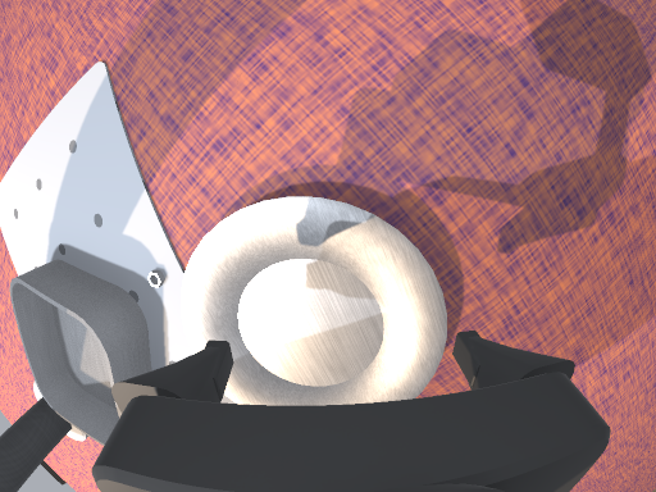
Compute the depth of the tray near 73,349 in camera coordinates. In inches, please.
8.3 inches

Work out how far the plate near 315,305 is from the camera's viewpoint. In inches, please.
6.5 inches

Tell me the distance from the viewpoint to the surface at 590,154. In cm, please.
12.9 centimeters

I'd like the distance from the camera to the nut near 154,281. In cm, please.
17.7 centimeters

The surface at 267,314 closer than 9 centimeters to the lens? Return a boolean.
False

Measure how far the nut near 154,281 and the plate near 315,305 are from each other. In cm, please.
10.3 centimeters

